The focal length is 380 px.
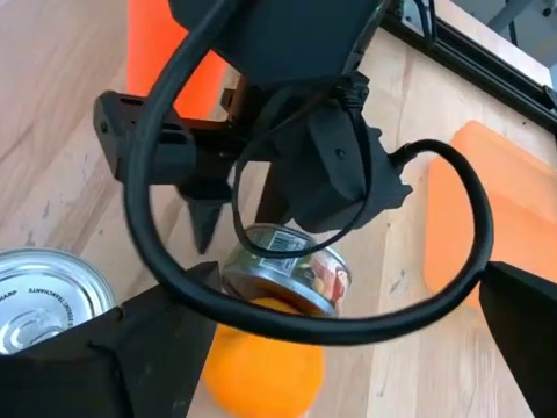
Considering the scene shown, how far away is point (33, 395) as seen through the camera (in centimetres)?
4.7

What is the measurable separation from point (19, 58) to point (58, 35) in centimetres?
4.0

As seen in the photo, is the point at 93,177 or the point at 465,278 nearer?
the point at 465,278

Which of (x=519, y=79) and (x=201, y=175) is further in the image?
(x=519, y=79)

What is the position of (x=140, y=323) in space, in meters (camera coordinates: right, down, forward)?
(-0.025, 0.021, 0.070)

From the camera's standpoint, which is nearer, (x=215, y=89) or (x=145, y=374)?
(x=145, y=374)

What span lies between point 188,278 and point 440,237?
360mm

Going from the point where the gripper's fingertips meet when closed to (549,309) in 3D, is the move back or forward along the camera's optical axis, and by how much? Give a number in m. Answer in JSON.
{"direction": "back", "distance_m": 0.036}

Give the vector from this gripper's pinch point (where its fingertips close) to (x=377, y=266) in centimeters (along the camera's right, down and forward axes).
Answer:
(7.3, 3.5, 23.8)

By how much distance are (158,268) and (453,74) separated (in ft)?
1.906

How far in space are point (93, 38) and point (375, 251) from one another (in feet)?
1.031

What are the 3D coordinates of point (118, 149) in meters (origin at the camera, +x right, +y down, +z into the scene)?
(-0.064, -0.024, 0.157)

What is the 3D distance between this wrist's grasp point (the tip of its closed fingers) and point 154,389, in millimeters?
58

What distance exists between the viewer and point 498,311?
3.53 inches

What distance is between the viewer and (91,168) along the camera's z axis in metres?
0.288

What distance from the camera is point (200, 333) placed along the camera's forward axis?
92mm

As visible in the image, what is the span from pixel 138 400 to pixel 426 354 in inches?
12.42

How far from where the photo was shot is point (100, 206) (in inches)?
11.00

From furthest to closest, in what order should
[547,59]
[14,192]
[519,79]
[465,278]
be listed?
[547,59] → [519,79] → [14,192] → [465,278]

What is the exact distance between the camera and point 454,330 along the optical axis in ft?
1.135

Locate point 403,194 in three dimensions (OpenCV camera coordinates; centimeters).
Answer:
(6.2, -0.7, 18.2)

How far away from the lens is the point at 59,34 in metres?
0.329

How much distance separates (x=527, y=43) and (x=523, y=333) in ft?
11.002

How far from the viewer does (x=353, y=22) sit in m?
0.102

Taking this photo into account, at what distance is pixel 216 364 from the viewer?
208 millimetres

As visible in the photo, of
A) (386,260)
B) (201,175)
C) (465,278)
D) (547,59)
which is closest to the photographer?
(465,278)

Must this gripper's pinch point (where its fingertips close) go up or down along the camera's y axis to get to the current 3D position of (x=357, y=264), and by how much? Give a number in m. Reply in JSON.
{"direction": "down", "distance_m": 0.031}
